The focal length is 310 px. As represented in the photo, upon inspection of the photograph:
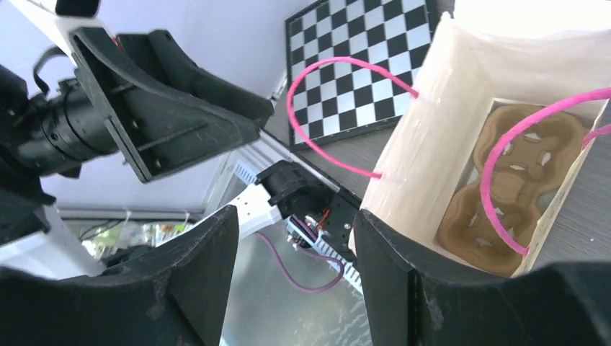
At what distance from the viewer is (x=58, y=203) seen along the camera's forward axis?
0.60 m

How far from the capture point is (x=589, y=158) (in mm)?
380

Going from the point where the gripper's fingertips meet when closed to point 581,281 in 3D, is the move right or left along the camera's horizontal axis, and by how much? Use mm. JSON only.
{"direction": "right", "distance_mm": 33}

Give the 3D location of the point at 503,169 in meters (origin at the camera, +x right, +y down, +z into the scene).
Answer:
(0.264, -0.010, 0.405)

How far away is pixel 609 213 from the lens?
363 mm

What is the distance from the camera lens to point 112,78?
0.644 ft

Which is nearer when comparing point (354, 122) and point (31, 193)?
point (31, 193)

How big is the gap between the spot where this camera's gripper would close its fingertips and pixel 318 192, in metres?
0.40

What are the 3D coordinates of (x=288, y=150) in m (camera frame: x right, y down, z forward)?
(-0.028, -0.057, 0.663)

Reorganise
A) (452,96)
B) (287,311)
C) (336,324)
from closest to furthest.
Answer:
(452,96), (336,324), (287,311)

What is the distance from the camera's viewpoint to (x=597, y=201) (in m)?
0.37

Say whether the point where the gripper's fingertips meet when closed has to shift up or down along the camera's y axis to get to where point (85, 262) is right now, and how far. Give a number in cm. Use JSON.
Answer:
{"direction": "down", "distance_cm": 7.8}

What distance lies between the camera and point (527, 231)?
37.5 cm

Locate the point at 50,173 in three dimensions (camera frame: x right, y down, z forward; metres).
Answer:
(-0.205, -0.003, 0.251)

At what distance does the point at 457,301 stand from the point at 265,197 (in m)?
0.45

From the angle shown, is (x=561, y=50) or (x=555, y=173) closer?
(x=561, y=50)

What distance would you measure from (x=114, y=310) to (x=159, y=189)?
0.74 m

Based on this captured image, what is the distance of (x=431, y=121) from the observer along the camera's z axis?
285 mm

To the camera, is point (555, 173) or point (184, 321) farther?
point (555, 173)

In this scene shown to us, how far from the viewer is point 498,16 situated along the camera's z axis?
0.754 feet

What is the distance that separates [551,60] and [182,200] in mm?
757

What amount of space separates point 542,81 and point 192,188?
72.2 centimetres

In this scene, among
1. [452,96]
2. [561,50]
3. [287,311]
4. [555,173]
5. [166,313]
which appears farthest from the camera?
[287,311]

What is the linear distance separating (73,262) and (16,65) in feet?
1.09

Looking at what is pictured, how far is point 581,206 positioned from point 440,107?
0.26 meters

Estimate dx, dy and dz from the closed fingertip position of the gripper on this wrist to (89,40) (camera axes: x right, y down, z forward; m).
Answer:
(-0.121, -0.098, 0.031)

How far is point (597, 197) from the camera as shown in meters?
0.37
